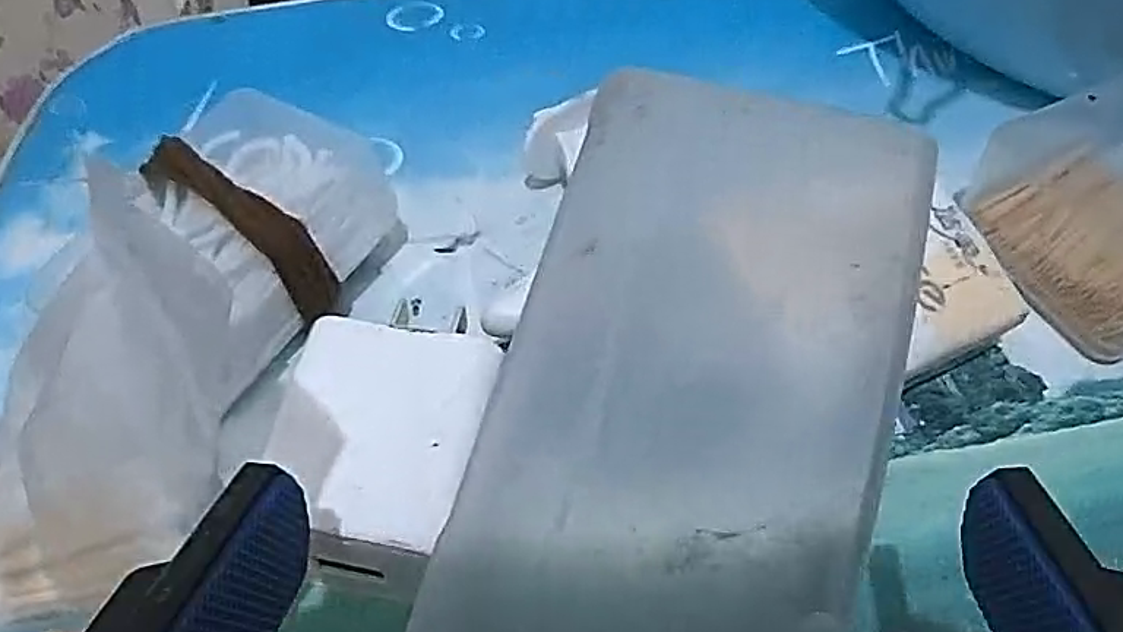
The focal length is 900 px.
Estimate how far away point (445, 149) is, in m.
0.242
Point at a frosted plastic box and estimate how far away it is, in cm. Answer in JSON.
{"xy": [645, 563], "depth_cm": 11.1}
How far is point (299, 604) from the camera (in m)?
0.141
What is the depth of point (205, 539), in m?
0.085
